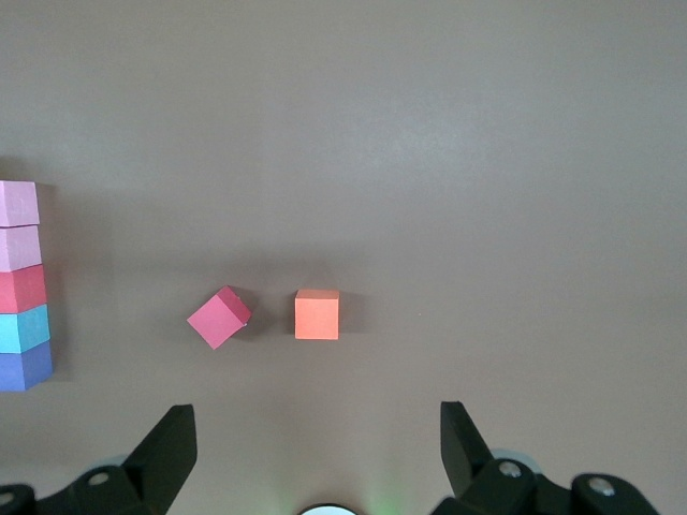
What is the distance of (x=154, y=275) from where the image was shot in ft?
2.091

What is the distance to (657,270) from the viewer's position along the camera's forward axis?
0.638 meters

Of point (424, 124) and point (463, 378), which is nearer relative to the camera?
point (424, 124)

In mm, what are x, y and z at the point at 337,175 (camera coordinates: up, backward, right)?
(124, -614, -13)

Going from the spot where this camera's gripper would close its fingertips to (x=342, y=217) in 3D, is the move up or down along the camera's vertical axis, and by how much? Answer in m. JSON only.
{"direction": "up", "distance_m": 0.123}

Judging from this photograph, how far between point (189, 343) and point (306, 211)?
0.281m

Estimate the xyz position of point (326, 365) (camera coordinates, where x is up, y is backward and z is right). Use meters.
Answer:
(-0.169, -0.663, -0.031)

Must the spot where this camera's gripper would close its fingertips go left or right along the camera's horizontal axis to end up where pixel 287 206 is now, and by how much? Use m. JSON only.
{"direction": "left", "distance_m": 0.077}

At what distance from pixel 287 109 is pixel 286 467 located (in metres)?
0.573

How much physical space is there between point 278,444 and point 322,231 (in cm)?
36.3

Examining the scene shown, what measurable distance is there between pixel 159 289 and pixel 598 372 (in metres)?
0.711

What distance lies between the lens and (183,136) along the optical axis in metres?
0.604

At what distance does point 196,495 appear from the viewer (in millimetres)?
700

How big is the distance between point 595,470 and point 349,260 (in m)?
0.551

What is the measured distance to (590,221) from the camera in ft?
2.055

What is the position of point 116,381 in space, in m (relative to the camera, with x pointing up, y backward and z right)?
(-0.198, -0.666, -0.371)

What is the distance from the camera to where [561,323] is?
0.652 metres

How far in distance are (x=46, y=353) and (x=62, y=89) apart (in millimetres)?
401

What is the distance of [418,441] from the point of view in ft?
2.249

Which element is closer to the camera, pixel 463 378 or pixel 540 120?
pixel 540 120

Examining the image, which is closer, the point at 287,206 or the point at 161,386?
the point at 287,206

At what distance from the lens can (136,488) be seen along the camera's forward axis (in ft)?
0.365

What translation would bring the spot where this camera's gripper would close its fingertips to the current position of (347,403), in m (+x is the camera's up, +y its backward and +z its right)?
(-0.176, -0.510, 0.013)

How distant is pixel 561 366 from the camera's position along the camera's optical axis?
0.664 m

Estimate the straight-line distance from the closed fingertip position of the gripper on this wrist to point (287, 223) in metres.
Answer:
0.482
